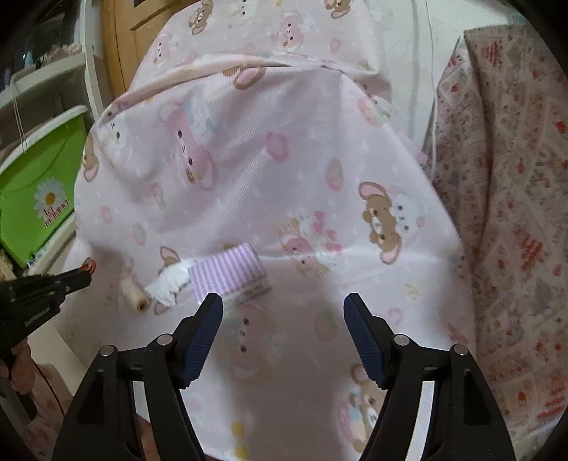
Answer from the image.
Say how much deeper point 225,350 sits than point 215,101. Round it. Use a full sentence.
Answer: The range offset of point 225,350 beyond point 215,101 is 4cm.
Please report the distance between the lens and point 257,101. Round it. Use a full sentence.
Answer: Along the camera's viewing axis, point 257,101 is 14cm out.
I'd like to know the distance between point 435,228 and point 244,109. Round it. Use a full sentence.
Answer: A straight line from point 435,228 to point 244,109 would be 22cm long.
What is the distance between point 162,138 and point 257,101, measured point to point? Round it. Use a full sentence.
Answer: The segment joining point 162,138 and point 257,101 has a length of 10cm.
